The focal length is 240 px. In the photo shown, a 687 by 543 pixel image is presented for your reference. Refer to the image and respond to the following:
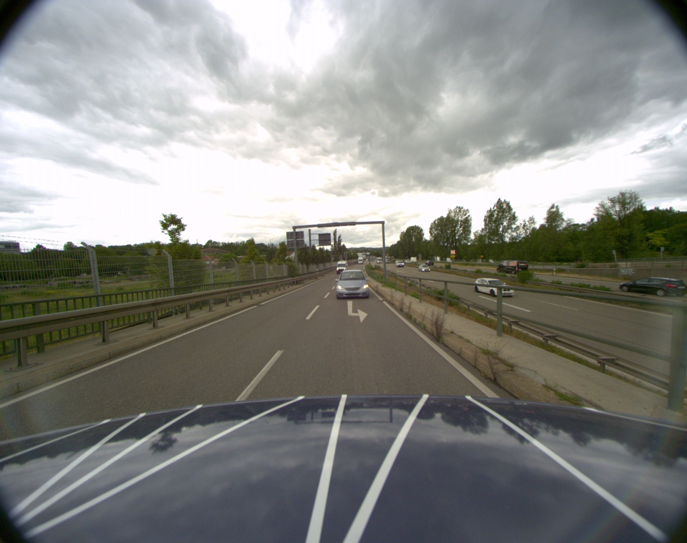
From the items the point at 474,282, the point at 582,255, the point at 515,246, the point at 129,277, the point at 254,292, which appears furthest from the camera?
the point at 515,246

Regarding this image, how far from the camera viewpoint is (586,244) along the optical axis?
4771 centimetres

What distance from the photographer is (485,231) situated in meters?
79.4

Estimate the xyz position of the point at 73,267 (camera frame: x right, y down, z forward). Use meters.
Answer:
(-6.13, -0.14, 5.45)

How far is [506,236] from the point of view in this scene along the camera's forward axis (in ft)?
226

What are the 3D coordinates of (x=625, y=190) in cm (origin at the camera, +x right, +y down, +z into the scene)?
(4752, -1411, 4082)

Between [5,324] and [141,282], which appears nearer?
[5,324]

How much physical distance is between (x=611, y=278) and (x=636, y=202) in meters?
21.6

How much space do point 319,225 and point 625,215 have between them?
52.9m

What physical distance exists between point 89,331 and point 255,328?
139 inches

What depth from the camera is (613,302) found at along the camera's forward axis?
17.4 meters

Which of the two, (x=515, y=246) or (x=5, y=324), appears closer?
(x=5, y=324)

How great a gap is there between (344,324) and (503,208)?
8115 cm

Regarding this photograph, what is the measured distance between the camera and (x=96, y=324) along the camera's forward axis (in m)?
4.98

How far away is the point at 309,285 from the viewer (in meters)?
25.3

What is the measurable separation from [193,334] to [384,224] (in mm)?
25826

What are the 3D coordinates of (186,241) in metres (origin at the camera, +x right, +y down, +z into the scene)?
(-7.55, -1.55, 11.54)

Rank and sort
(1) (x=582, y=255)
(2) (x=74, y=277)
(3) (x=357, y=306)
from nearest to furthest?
(2) (x=74, y=277) → (3) (x=357, y=306) → (1) (x=582, y=255)

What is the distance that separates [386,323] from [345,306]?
3.89m

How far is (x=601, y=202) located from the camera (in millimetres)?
44134

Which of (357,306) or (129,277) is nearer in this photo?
(129,277)

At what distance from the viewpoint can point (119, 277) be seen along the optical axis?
21.6 feet

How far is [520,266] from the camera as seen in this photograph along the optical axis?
40.7 m
